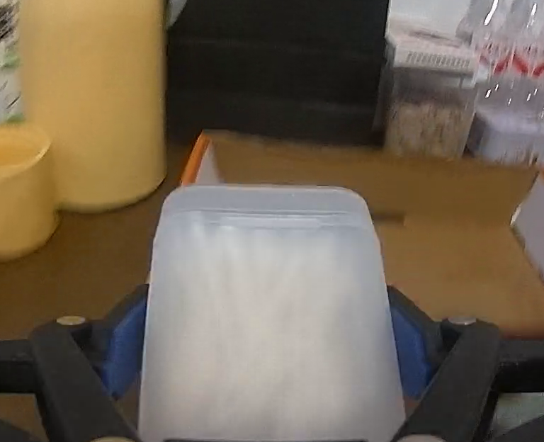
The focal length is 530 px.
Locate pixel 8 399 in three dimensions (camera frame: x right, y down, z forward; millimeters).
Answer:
(-156, 111, 277)

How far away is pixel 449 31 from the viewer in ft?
2.13

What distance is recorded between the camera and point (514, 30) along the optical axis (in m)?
0.62

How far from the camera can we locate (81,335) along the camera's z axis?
0.10 metres

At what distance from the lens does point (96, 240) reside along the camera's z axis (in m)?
0.43

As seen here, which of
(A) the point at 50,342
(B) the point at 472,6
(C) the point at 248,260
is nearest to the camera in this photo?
(A) the point at 50,342

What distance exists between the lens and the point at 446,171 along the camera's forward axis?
45.2cm

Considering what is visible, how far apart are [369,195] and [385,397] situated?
1.185 feet

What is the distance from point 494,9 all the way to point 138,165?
0.49 m

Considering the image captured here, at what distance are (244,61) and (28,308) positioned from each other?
1.135 ft

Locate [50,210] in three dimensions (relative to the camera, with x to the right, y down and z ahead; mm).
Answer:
(-187, -6, 421)

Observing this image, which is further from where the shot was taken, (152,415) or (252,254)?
(252,254)

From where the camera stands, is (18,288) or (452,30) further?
(452,30)

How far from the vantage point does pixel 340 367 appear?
118mm

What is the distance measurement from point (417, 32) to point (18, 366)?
578 millimetres

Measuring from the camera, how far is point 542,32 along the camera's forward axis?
0.62 metres

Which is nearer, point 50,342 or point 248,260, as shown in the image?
point 50,342

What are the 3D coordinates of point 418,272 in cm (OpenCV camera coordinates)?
(12.3, 4.4, 43.1)

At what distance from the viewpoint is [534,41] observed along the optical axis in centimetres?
61.8

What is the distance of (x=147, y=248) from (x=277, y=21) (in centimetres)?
28.0

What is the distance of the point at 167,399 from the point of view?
0.11 meters

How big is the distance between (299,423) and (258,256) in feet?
0.14

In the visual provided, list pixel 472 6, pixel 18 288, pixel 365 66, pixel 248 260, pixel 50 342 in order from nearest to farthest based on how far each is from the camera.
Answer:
pixel 50 342 < pixel 248 260 < pixel 18 288 < pixel 365 66 < pixel 472 6
